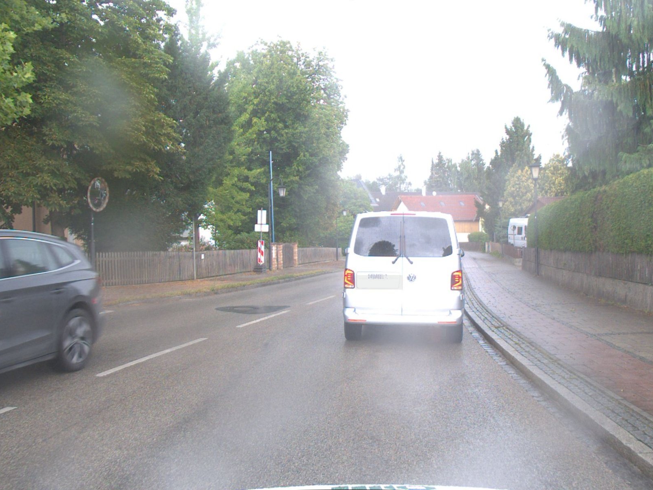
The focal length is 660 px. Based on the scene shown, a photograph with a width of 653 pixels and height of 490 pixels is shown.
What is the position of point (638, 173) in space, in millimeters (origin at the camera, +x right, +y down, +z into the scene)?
(6318, -1388, 13158)

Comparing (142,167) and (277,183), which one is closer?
(142,167)

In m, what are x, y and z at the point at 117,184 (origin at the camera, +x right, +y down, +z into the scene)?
(-6.46, -1.79, 20.65)

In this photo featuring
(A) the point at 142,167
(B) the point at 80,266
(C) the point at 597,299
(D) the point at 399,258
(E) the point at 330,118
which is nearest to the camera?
(B) the point at 80,266

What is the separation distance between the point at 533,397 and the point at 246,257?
81.0 feet

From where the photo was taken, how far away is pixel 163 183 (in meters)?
22.0

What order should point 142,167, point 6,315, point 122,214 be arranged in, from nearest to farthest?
point 6,315 < point 142,167 < point 122,214

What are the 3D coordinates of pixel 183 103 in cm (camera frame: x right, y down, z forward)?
(-452, -427, 2099)

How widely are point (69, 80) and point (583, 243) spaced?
13985 millimetres

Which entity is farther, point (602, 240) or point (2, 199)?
point (2, 199)

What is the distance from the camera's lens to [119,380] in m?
7.42

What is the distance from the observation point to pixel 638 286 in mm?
12873

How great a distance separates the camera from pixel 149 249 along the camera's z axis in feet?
72.2

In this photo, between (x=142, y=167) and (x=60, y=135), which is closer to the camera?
(x=60, y=135)

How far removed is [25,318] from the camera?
22.4ft

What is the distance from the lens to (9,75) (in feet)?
44.5

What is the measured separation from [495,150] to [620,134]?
3930 centimetres

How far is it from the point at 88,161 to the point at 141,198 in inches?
84.1

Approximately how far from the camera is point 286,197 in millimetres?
38520

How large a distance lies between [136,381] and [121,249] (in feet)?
49.6

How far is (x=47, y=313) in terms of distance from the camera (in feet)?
24.0

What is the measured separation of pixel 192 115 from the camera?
21.0 metres

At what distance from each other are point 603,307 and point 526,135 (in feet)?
148
